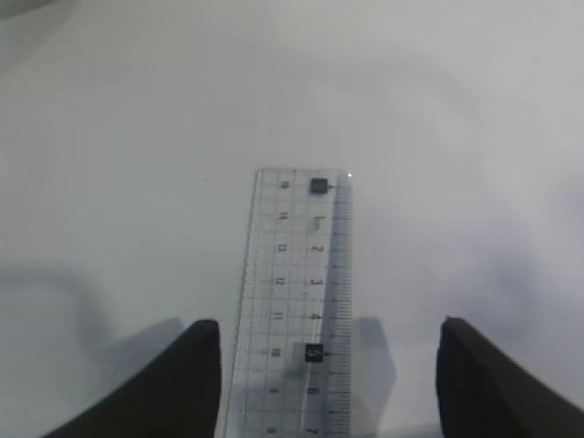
What is the lateral distance, with direction, from the gripper tips to the ruler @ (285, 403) (cm)? Use signs: + is right.
-1.2

In the tool frame, what's the up-or-down component of the offset to the ruler from the tool axis (cm)? Count down as positive.
+2.4

Quick one: depth of the ruler (cm)?
13.9

